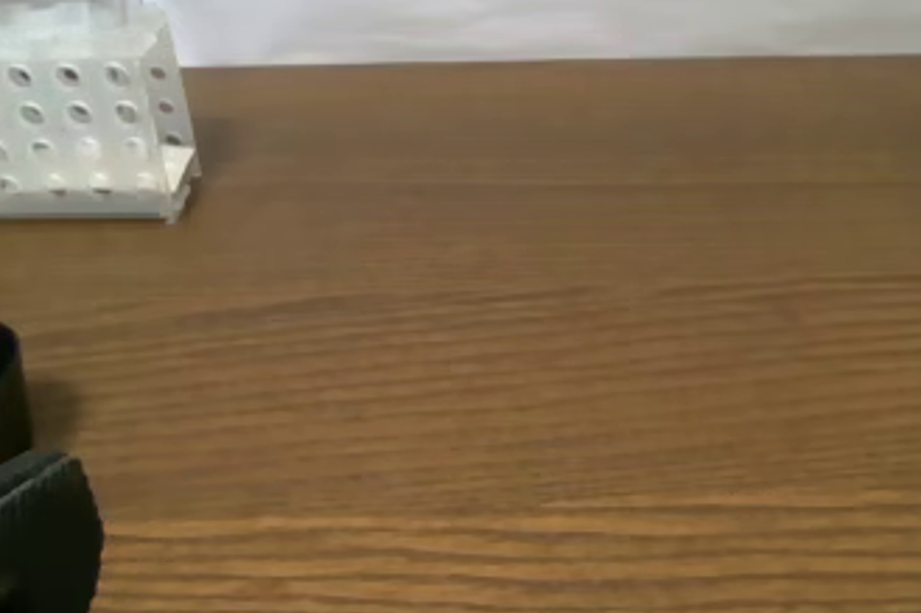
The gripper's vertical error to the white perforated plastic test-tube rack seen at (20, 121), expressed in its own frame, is 87 millimeters down.
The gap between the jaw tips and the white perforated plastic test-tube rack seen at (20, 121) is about 422 millimeters.
